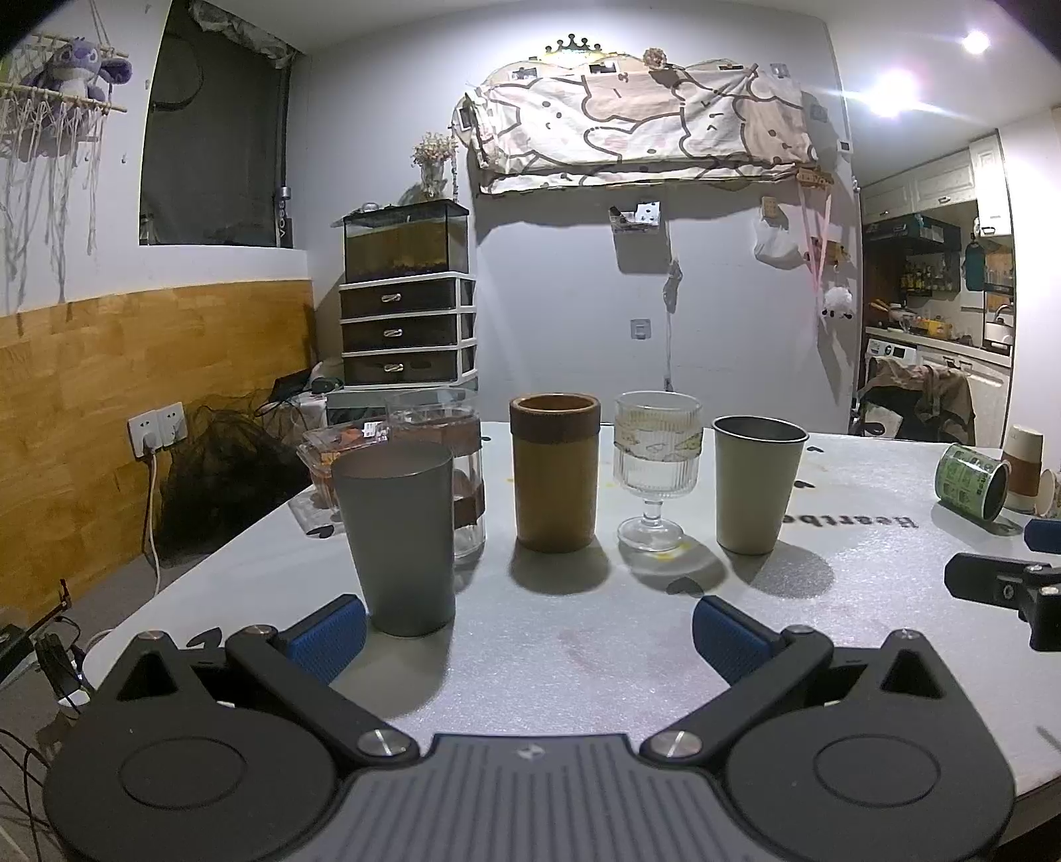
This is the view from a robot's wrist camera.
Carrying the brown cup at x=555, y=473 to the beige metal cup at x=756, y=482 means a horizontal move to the right in the frame.
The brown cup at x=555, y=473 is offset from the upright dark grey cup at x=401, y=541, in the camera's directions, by 93 millimeters right, 41 millimeters up and 104 millimeters forward.
